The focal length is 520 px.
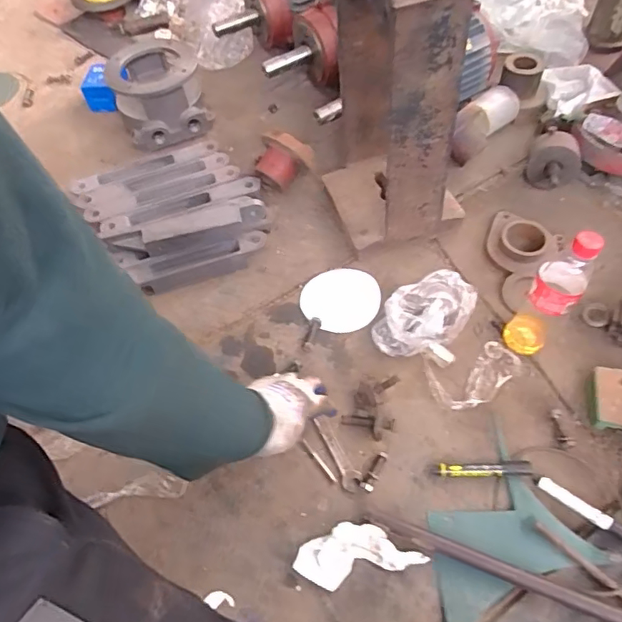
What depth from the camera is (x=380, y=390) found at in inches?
29.98

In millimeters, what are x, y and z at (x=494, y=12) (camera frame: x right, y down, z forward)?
(423, -689, 1206)

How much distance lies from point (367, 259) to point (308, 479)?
38.5 cm

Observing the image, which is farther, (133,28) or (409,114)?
(133,28)

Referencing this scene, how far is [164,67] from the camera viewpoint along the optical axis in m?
1.125

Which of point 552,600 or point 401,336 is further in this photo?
point 401,336

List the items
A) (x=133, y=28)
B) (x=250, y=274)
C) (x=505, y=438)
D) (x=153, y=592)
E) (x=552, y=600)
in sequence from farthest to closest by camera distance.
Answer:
(x=133, y=28), (x=250, y=274), (x=505, y=438), (x=552, y=600), (x=153, y=592)

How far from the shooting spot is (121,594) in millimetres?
315

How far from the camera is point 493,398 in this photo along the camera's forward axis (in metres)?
0.759

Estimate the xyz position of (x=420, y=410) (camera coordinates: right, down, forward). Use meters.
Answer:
(0.161, 0.146, 0.767)

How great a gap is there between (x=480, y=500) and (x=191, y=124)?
2.913 feet

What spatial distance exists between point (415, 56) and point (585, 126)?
0.485 metres

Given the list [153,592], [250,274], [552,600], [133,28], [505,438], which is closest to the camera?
[153,592]

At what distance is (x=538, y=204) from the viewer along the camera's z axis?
976 millimetres

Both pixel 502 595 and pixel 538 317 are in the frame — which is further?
pixel 538 317

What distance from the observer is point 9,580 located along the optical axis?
29.3 cm

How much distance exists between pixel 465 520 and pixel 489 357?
245mm

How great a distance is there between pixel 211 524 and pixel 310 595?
6.18 inches

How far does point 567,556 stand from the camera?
642mm

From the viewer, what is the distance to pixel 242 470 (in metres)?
0.726

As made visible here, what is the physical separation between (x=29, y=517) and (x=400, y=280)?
0.665 metres

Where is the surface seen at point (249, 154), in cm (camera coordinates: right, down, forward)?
(-12.8, -32.8, 109.2)

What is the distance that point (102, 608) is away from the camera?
0.994 ft
